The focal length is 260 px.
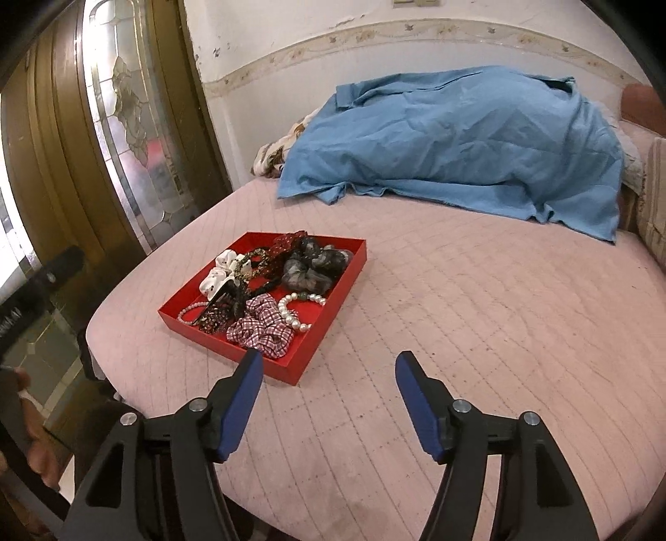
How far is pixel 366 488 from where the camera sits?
0.153 m

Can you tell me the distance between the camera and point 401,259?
1.259 ft

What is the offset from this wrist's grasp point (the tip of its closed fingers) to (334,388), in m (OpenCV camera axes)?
(0.004, 0.061, 0.103)

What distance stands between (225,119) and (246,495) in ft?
4.772

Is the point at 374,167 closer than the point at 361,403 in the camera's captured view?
No

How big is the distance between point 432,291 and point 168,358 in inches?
14.48

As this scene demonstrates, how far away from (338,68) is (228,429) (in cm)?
109.6

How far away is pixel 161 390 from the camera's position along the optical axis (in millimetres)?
251

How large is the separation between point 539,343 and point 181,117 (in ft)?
4.665

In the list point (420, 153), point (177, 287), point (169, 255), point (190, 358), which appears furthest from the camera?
point (169, 255)

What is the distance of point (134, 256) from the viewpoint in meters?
0.830

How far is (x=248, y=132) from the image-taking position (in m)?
1.077

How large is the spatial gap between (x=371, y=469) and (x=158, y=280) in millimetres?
537

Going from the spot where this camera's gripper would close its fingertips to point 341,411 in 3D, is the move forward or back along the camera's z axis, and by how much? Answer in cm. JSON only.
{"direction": "forward", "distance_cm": 8.3}

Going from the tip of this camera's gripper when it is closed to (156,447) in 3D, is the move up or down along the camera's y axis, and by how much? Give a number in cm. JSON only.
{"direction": "down", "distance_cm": 1.8}

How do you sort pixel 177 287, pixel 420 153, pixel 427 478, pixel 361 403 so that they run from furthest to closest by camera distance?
pixel 420 153 → pixel 177 287 → pixel 361 403 → pixel 427 478

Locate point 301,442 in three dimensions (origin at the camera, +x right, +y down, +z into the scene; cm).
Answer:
(-2.4, 13.7, 19.3)

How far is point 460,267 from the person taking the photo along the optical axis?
0.345m

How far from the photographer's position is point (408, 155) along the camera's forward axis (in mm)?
535

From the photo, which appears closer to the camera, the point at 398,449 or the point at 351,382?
the point at 398,449

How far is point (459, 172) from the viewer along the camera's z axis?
1.644 ft

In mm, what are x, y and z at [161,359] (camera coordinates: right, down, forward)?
(-233, 102, 290)

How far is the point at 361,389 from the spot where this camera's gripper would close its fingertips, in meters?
0.119

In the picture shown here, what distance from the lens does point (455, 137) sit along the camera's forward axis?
46.2cm

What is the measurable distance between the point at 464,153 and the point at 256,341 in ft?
1.882

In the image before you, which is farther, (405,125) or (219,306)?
(405,125)

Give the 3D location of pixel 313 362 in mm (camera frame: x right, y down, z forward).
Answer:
(-16, 80, 261)
